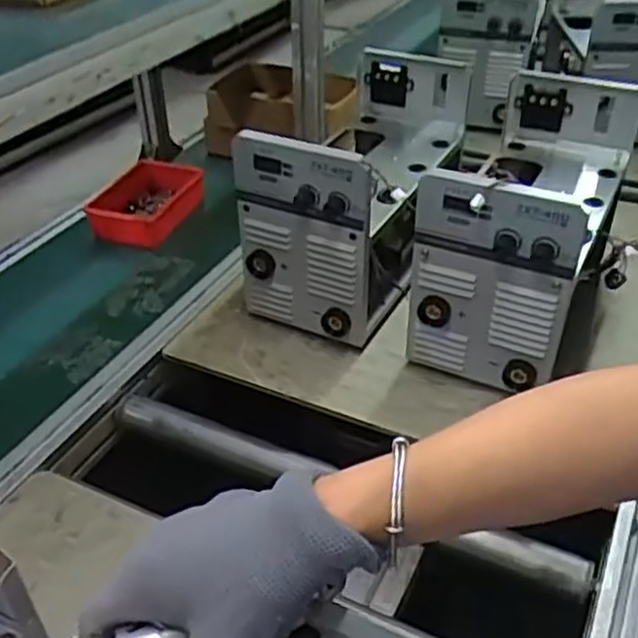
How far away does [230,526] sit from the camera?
1.071 ft

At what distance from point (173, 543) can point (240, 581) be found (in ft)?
0.126

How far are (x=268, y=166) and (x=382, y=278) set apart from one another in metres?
0.259

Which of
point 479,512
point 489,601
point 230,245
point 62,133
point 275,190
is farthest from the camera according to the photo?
point 62,133

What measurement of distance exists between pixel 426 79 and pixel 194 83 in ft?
3.352

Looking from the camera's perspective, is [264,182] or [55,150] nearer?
[264,182]

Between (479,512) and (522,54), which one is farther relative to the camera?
(522,54)

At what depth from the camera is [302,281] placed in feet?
3.147

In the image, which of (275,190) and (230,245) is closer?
(275,190)

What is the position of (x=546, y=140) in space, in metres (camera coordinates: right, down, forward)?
(0.337, -0.265, 1.092)

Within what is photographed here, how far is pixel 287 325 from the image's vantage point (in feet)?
3.360

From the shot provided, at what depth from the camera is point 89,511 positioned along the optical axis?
2.551 feet

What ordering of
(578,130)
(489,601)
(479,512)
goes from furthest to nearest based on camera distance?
(578,130) > (489,601) > (479,512)

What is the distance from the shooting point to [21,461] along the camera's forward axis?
2.776ft

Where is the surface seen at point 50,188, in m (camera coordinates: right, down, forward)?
(-0.524, -0.255, 1.420)

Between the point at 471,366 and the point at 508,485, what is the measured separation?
567mm

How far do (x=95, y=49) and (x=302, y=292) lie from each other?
38.2cm

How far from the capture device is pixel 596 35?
1414 mm

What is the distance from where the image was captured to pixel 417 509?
33.4 cm

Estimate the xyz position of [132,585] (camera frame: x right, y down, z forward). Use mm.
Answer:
(-84, 120, 325)

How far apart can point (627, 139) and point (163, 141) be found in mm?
851

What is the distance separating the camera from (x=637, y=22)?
4.516ft

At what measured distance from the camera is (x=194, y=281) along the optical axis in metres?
1.157
